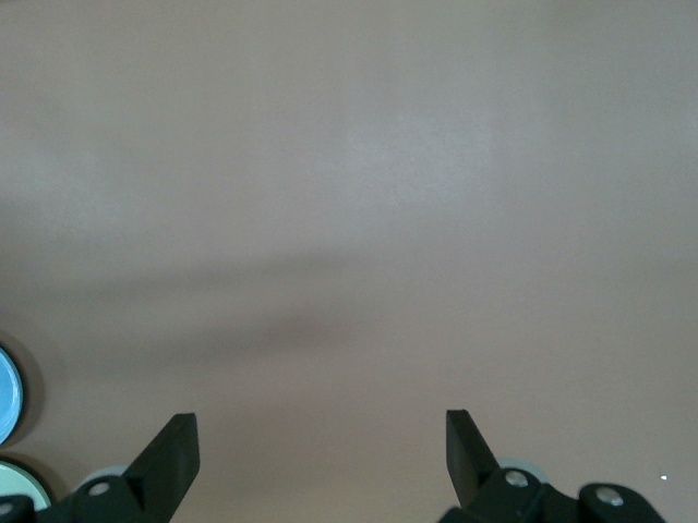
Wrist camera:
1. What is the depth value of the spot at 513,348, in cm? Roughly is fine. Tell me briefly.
The spot at 513,348 sits 61 centimetres from the camera.
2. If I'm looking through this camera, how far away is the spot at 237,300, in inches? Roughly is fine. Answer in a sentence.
Looking through the camera, the spot at 237,300 is about 23 inches away.
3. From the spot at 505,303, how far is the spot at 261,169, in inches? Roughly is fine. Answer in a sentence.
The vector from the spot at 505,303 to the spot at 261,169 has a length of 15 inches.
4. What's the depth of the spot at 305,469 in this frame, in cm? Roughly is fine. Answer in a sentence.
Seen from the camera, the spot at 305,469 lies at a depth of 63 centimetres.
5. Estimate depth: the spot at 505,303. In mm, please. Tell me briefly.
The depth of the spot at 505,303 is 599 millimetres.
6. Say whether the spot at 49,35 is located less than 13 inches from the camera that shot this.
No.
